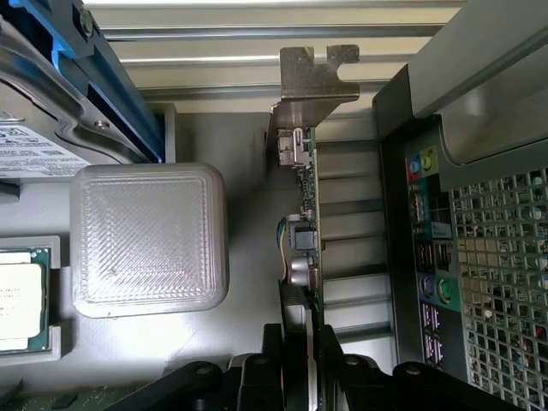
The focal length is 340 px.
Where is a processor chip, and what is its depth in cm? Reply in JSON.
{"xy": [21, 293], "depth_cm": 17.0}
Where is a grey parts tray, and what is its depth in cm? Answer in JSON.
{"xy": [149, 231], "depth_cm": 6.0}
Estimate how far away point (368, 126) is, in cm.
21.9
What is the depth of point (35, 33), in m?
0.07
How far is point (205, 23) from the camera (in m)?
0.22
